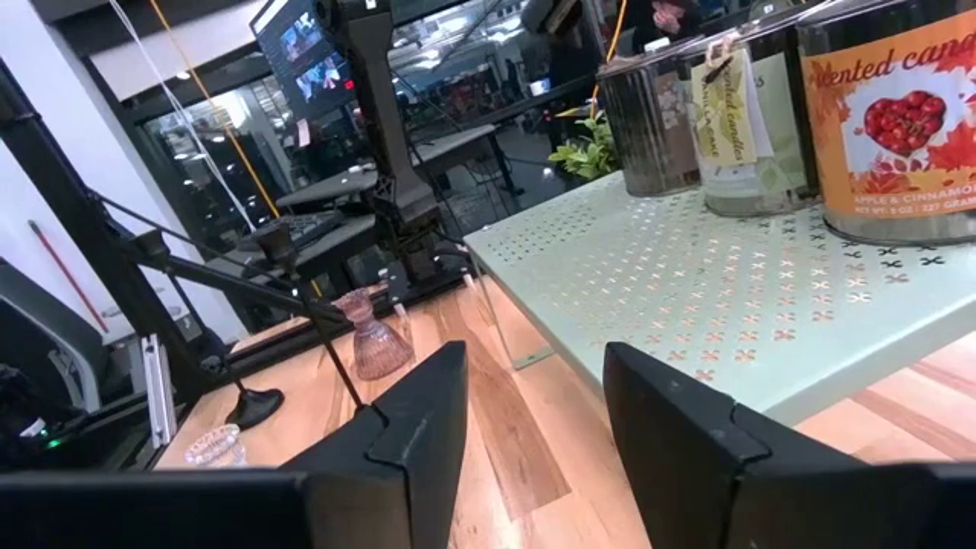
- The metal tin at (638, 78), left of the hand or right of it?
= right
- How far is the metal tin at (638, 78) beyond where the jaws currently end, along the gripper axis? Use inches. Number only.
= 9.7
